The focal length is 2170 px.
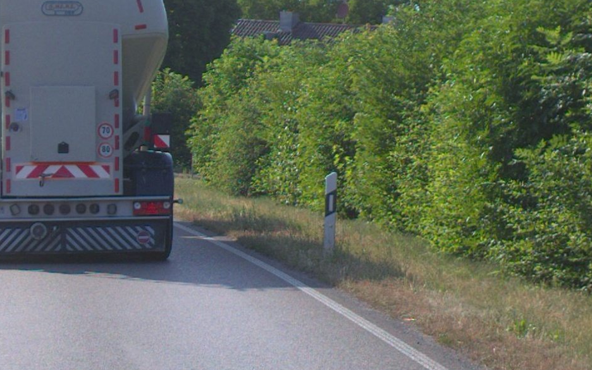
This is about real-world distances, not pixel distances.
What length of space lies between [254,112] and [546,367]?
3474cm

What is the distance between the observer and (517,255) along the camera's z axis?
24.2 meters

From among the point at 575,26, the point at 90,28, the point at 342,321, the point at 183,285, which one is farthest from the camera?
the point at 90,28

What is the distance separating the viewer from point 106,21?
24.0 m

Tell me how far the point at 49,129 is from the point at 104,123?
24.2 inches

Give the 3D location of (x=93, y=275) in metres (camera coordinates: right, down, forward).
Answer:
(-2.07, 0.92, 22.18)

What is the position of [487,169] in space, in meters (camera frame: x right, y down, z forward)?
(2.03, -0.17, 23.17)

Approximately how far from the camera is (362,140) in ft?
120

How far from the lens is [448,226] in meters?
27.3

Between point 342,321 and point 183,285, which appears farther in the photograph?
point 183,285

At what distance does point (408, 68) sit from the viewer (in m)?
30.3

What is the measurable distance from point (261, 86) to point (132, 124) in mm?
24448

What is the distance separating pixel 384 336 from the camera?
52.4 feet

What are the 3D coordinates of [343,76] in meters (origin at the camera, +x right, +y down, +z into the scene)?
(0.82, -1.85, 37.18)

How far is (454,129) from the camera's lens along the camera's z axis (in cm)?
2773

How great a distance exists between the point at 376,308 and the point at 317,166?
69.0ft

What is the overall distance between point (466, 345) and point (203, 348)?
71.8 inches

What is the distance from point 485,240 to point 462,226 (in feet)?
8.70

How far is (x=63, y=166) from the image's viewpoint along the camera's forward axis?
2381cm

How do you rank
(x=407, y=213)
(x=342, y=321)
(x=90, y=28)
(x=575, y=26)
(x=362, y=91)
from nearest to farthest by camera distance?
(x=342, y=321), (x=575, y=26), (x=90, y=28), (x=407, y=213), (x=362, y=91)

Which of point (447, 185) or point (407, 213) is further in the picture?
point (407, 213)

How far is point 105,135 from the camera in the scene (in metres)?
23.7

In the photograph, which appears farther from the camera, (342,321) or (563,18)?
(563,18)
